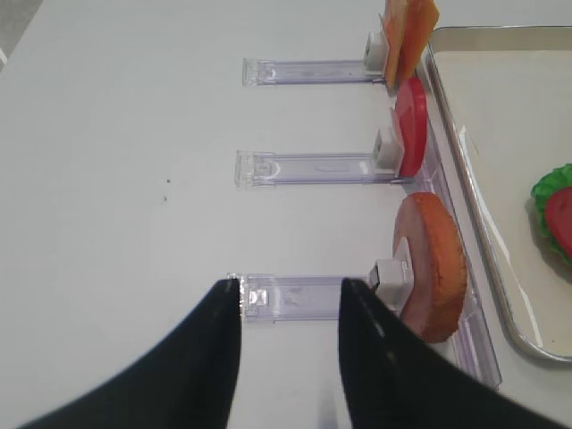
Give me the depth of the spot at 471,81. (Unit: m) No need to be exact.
Around 0.44 m.
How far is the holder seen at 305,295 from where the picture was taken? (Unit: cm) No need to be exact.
Around 33 cm.
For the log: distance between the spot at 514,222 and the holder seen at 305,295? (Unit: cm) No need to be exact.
Around 17 cm.
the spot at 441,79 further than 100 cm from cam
Nope.
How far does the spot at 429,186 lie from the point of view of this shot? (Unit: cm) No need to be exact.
Around 37 cm.
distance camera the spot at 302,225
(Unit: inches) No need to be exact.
Around 14 in.
